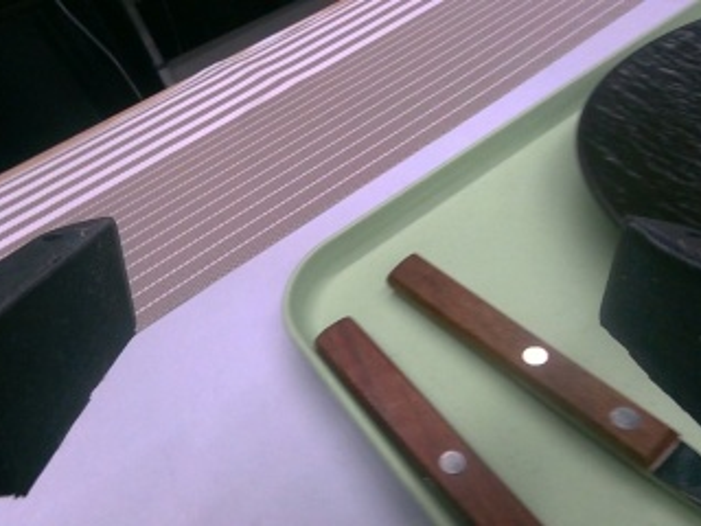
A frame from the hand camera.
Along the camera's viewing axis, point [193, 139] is 0.337 meters out.
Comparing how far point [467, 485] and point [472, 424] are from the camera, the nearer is point [467, 485].
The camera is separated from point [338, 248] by 0.196 meters.
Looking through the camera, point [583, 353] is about 0.146 meters away.
